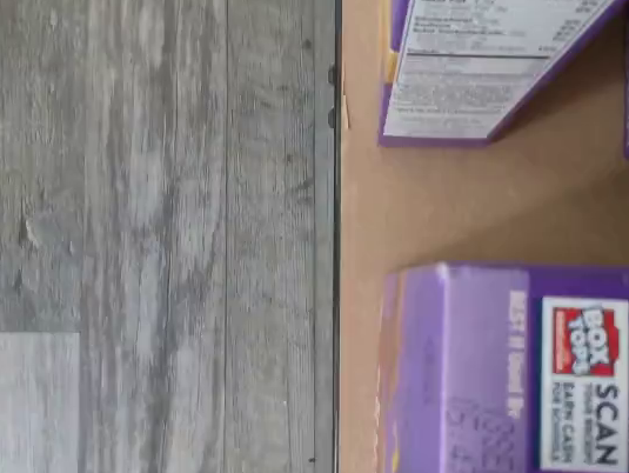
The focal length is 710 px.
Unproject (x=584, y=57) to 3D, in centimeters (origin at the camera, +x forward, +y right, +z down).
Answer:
(30.0, 11.6, -7.7)

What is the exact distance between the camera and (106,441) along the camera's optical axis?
0.378 meters

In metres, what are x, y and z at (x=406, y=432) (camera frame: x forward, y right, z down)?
(0.145, 0.019, 0.040)

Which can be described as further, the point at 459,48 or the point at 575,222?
the point at 575,222

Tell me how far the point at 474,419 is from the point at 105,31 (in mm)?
345

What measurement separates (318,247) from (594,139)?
15.0 centimetres

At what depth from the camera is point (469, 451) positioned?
0.104m

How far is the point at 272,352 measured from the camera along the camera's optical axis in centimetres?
37.6

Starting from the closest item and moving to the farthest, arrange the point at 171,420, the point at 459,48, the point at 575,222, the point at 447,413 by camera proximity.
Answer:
the point at 447,413 → the point at 459,48 → the point at 575,222 → the point at 171,420

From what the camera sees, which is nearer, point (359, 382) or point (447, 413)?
point (447, 413)

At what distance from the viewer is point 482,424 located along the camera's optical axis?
0.104 metres

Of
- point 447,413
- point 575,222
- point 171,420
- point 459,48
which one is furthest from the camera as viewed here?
point 171,420

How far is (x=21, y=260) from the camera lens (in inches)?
15.17

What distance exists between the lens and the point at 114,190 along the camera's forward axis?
15.16 inches

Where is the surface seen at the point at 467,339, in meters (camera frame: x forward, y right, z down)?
(0.105, 0.023, 0.015)

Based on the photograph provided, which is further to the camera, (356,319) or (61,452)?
(61,452)

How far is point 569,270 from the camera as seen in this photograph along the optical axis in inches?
4.12

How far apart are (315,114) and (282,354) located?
0.130 metres

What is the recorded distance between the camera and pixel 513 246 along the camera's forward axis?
30.2cm

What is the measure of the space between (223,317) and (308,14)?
16.9 cm

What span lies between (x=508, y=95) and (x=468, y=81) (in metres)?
0.021

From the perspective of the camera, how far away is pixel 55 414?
0.380 meters
